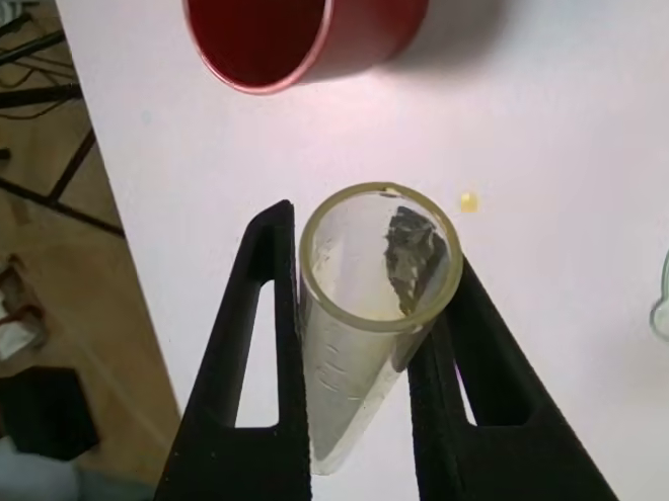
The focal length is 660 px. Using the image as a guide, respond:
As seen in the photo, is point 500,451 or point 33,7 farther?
point 33,7

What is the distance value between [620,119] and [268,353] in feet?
0.869

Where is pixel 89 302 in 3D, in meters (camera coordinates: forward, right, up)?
(1.998, -0.768, -0.162)

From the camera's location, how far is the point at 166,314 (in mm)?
507

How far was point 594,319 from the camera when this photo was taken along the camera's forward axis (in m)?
0.315

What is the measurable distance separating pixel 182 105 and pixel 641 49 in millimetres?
279

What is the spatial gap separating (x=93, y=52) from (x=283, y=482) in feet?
1.528

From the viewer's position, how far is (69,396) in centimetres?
215.6

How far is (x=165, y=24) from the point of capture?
1.387ft

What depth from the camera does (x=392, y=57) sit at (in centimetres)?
32.6

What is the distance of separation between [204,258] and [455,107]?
0.220m

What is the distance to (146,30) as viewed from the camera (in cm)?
43.6

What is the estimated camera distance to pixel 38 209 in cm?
204.3

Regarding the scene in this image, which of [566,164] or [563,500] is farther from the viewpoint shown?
[566,164]

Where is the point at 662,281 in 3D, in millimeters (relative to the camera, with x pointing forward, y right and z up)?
(294, 142, -14)

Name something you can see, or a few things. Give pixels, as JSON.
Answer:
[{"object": "emptied glass tube", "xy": [361, 343]}]

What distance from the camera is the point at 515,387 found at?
89 mm

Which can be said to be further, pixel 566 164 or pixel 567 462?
pixel 566 164
